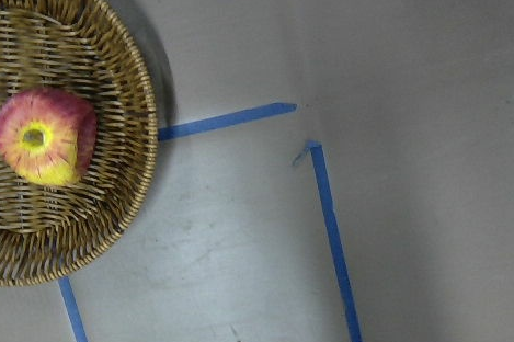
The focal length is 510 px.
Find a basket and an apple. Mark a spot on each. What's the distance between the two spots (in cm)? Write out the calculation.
Basket: pixel (12, 24), depth ≈ 33.6 cm
Apple: pixel (46, 124), depth ≈ 31.6 cm
Offset in the image plane ≈ 7.6 cm
Depth offset = 33.6 − 31.6 = 2.0 cm
Straight-line distance = √(offset in the image plane² + depth offset²) = √(7.6² + 2.0²) = 7.9 cm
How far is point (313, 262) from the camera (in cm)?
37.8
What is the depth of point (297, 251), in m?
0.377
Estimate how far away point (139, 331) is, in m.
0.382
